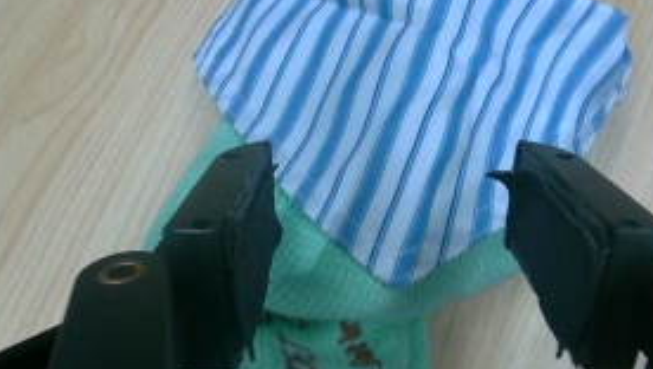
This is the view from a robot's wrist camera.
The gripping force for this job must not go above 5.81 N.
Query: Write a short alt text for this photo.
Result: A blue-and-white striped cloth lies over a green textured cloth on a wooden surface, between two dark gripper fingers.
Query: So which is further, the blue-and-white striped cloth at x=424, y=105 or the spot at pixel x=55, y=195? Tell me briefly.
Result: the spot at pixel x=55, y=195
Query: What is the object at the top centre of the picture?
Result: A striped cloth
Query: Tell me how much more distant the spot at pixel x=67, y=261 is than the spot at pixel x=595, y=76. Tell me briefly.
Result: 1.4 in behind.
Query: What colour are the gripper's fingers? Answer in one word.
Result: Black
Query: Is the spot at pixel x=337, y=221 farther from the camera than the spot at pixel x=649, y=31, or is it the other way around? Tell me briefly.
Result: The spot at pixel x=649, y=31 is the more distant one.
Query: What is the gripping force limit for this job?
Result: The gripping force limit is 5.81 N.
